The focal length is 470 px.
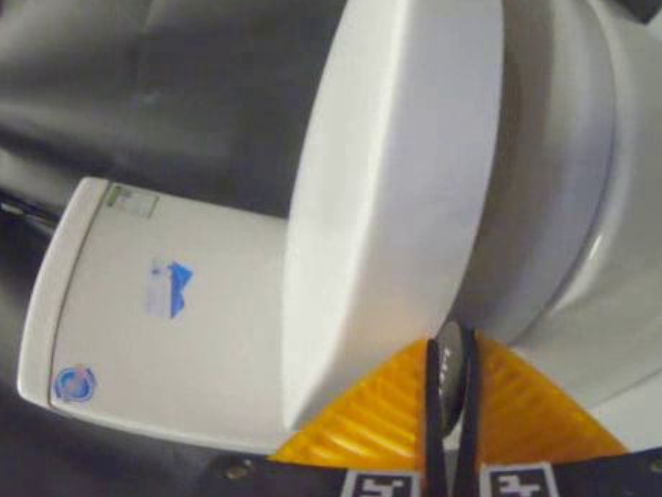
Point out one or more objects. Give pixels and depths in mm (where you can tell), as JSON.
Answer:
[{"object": "tank", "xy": [150, 309], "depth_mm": 496}, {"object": "seat", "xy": [556, 144]}, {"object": "white lid", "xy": [395, 159]}]

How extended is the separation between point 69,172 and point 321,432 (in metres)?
0.89

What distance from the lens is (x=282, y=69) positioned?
2.202 feet

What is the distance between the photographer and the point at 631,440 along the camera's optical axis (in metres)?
0.43

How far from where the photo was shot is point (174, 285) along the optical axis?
1.713ft

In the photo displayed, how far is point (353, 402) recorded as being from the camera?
0.389 feet

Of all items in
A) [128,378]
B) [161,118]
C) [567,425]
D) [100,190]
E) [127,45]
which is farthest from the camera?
[161,118]

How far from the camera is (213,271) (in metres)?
0.54

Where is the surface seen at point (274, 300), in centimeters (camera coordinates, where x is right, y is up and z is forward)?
(-6.5, -6.8, 53.0)

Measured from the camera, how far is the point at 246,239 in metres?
0.58

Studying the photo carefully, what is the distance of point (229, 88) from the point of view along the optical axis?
27.87 inches

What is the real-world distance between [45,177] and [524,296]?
90.9 centimetres

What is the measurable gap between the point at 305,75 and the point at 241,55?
108 millimetres

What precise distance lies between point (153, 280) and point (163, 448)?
433 mm

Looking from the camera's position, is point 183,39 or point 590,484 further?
point 183,39

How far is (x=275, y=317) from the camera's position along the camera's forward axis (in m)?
0.52

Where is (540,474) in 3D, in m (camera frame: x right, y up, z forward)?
(0.035, -0.052, 0.075)

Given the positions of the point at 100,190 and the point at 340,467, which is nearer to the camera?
the point at 340,467
